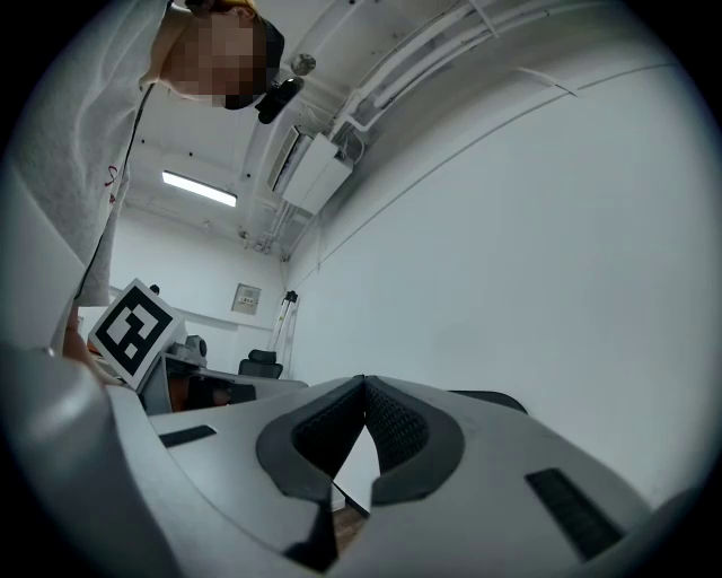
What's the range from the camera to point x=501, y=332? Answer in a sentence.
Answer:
The distance from the camera to point x=501, y=332 comes out to 0.45 metres.
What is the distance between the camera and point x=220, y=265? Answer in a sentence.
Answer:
The distance from the camera to point x=220, y=265 comes out to 2.48 metres.
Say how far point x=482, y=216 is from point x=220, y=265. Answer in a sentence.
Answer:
A straight line from point x=482, y=216 to point x=220, y=265 would be 3.57 metres long.
